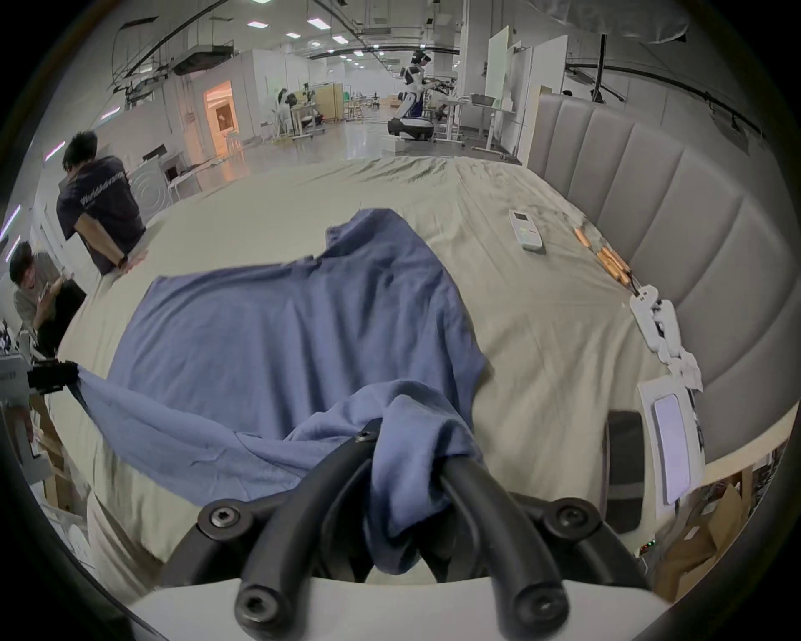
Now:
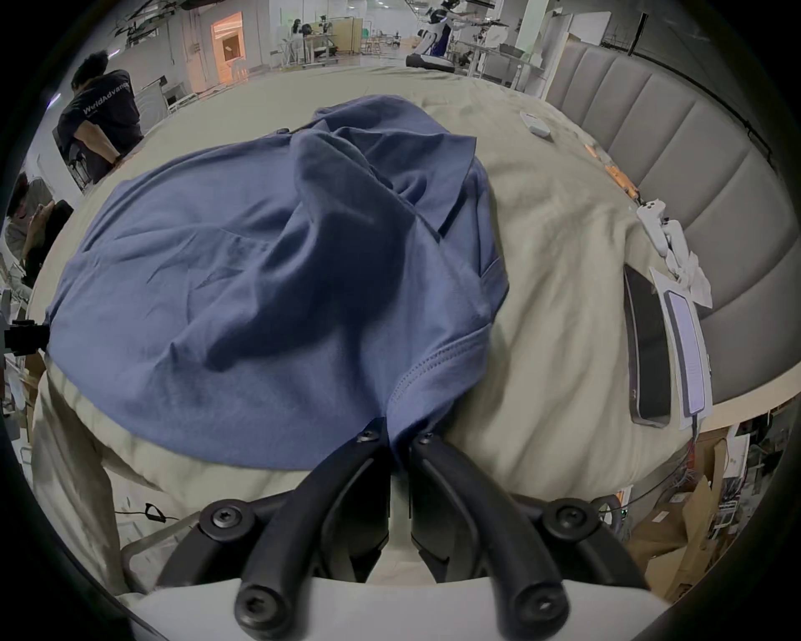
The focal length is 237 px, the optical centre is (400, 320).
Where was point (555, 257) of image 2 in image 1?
[539, 445]
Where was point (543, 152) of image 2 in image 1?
[536, 278]
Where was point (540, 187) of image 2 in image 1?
[534, 353]
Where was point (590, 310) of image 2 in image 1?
[563, 482]
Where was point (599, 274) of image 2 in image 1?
[579, 441]
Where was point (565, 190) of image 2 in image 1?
[558, 341]
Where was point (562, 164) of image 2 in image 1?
[556, 291]
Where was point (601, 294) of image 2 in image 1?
[577, 461]
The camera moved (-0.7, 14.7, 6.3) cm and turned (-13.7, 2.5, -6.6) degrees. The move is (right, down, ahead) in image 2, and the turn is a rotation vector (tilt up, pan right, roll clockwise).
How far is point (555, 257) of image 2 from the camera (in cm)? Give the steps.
In image 1: (539, 445)
Lens distortion: too large to triangulate
Depth by eye ≈ 16.6 cm
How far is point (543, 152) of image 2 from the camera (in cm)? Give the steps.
In image 1: (536, 278)
Lens distortion: too large to triangulate
Depth by eye ≈ 26.4 cm
